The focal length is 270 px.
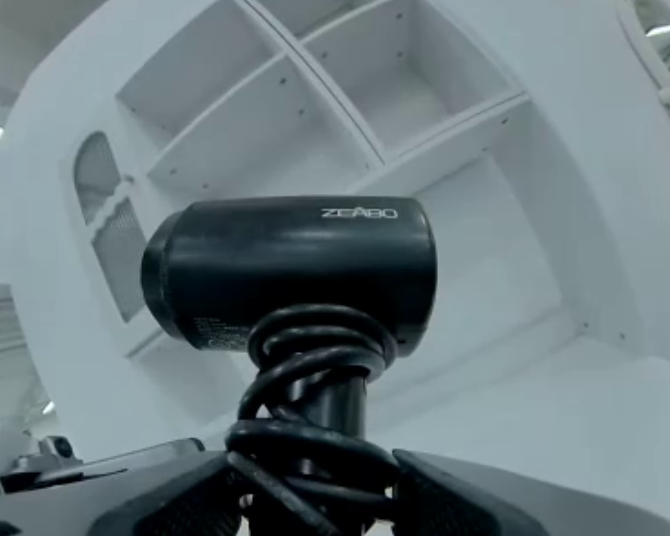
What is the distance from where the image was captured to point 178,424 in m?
0.531

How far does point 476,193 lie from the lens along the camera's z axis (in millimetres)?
638

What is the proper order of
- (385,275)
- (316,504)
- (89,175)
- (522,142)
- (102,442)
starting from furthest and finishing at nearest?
(102,442) → (89,175) → (522,142) → (385,275) → (316,504)

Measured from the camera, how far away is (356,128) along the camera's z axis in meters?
0.453

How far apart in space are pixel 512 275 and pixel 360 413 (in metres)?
0.667

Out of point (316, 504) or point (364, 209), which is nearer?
point (316, 504)

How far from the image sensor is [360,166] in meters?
0.583

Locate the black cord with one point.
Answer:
(313,471)

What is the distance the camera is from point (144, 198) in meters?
0.518

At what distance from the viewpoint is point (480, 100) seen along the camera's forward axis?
511 millimetres

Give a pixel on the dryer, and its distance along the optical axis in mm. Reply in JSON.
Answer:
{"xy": [291, 269], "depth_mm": 105}

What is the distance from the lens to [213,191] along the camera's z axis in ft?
2.446

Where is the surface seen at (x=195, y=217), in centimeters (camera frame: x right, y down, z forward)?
(-6.2, -2.4, 11.5)

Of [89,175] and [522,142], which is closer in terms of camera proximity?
[522,142]

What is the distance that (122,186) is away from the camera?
20.80 inches

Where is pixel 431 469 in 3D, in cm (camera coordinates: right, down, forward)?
(3.5, 6.9, 7.7)

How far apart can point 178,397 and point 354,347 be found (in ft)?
2.219

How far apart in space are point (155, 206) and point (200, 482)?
1.955 feet

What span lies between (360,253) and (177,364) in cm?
70.0
